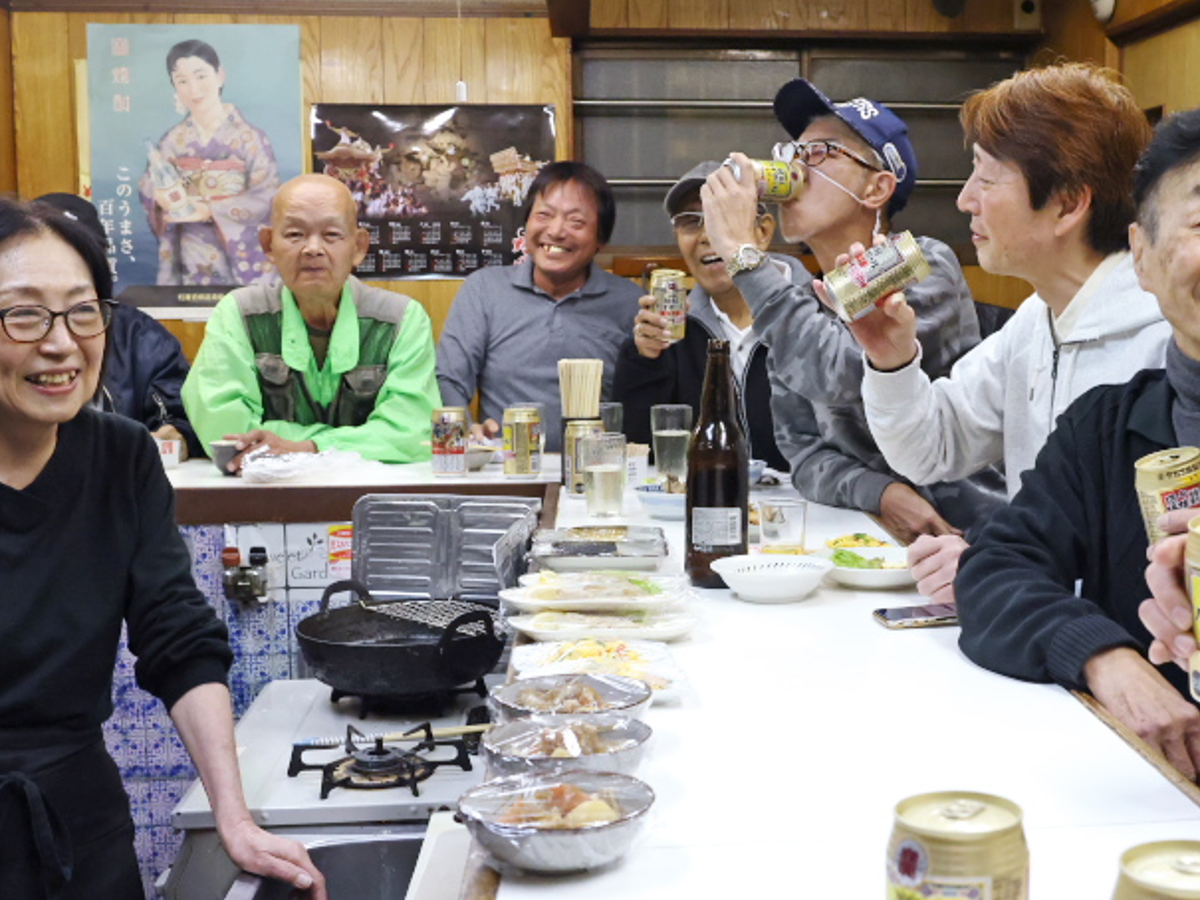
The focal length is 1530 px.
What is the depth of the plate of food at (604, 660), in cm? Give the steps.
Endpoints: (512, 652), (677, 676)
Real size ~ 21.1 cm
Size in pixels = sqrt((677 - 512)**2 + (676 - 652)**2) = 167 px
Depth = focal length * real size / size in pixels = 1530 * 21.1 / 167 = 193.3 cm
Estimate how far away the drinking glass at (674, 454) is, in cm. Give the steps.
Endpoints: (672, 403), (672, 494)
Real size ~ 20.6 cm
Size in pixels = 494 - 403 = 91 px
Depth = focal length * real size / size in pixels = 1530 * 20.6 / 91 = 346.4 cm
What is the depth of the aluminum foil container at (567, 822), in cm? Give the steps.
Endpoints: (457, 815), (654, 800)
Real size ~ 16.9 cm
Size in pixels = sqrt((654 - 457)**2 + (815 - 800)**2) = 198 px
Depth = focal length * real size / size in pixels = 1530 * 16.9 / 198 = 130.6 cm
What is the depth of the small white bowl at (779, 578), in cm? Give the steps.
Endpoints: (711, 568), (832, 568)
Real size ~ 19.1 cm
Size in pixels = 832 - 711 = 121 px
Depth = focal length * real size / size in pixels = 1530 * 19.1 / 121 = 241.5 cm
